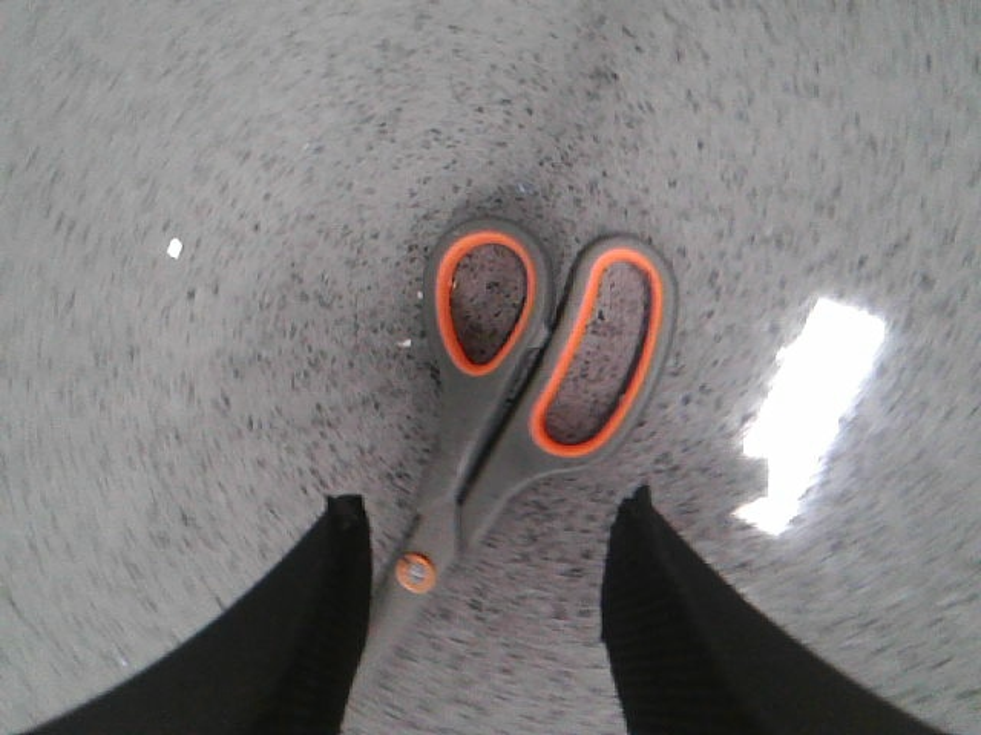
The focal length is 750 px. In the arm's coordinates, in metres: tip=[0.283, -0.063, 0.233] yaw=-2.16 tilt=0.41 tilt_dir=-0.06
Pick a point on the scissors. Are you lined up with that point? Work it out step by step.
Scissors: pixel (495, 447)
Spot straight below the gripper: (558, 451)
Offset right in the image ~ -0.019 m
Offset up in the image ~ 0.000 m
Image right, in the arm's axes = (cos(yaw), sin(yaw)) = (cos(-2.16), sin(-2.16)) = (-0.556, -0.831)
Image up, in the arm's axes = (-sin(yaw), cos(yaw)) = (0.831, -0.556)
Move = offset right * image right + offset up * image up = -0.019 * (-0.556, -0.831) + 0.000 * (0.831, -0.556) = (0.011, 0.016) m
Goal = tip + move = (0.283, -0.063) + (0.011, 0.016) = (0.294, -0.047) m
Length of the move = sqrt(0.011**2 + 0.016**2) = 0.019 m
Lined up (within 0.02 m)? 0.019 < 0.02, so yes
